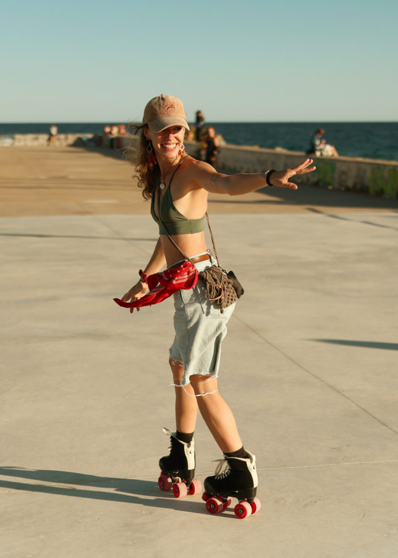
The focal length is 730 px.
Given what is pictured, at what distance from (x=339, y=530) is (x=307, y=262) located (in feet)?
21.2

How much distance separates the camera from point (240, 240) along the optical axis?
36.6 feet

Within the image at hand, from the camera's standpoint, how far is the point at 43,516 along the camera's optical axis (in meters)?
3.26

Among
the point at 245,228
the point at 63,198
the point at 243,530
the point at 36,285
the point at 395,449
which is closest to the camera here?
the point at 243,530

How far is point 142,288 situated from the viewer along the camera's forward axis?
3562mm

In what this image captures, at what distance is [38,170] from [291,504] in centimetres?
2514

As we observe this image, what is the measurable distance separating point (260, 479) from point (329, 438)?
0.64 meters

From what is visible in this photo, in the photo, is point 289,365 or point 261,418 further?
point 289,365

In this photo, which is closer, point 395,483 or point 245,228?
point 395,483

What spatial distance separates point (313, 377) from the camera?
515cm

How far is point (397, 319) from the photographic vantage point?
21.9ft

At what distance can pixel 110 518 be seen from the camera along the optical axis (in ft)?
10.6

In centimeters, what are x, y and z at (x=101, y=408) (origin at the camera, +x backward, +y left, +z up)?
(-453, 61, -80)

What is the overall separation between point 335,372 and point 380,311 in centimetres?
188

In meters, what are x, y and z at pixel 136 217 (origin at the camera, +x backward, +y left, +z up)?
(-14.07, 1.20, 1.19)

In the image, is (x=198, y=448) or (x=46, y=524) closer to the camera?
(x=46, y=524)

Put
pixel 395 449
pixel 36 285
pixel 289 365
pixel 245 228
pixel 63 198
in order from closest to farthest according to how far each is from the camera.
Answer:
pixel 395 449 < pixel 289 365 < pixel 36 285 < pixel 245 228 < pixel 63 198

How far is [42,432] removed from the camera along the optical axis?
4176mm

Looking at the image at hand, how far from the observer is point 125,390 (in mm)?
4844

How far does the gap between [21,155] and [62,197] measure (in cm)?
2291

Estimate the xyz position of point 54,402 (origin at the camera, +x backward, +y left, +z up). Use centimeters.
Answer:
(-462, 91, -78)

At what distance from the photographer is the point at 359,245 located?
35.0 ft

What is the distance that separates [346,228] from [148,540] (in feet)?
32.9
